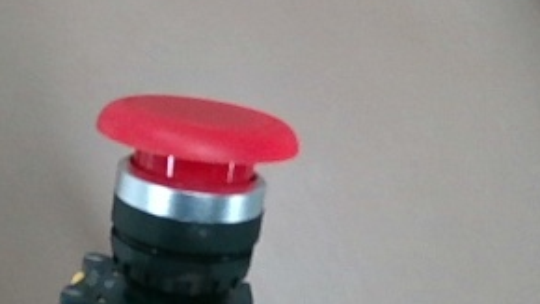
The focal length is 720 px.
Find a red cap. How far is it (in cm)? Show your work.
Location: (194, 144)
Edge pixels: (103, 132), (294, 156)
Size in the image = sqrt((294 - 103)^2 + (156 - 132)^2) = 193 px
Real size ≈ 3.6 cm
Distance from the camera = focal length * real size / size in the image = 720 * 3.6 / 193 = 13.4 cm
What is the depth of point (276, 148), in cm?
13.6
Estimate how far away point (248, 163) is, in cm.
13.3
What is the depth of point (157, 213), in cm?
13.1
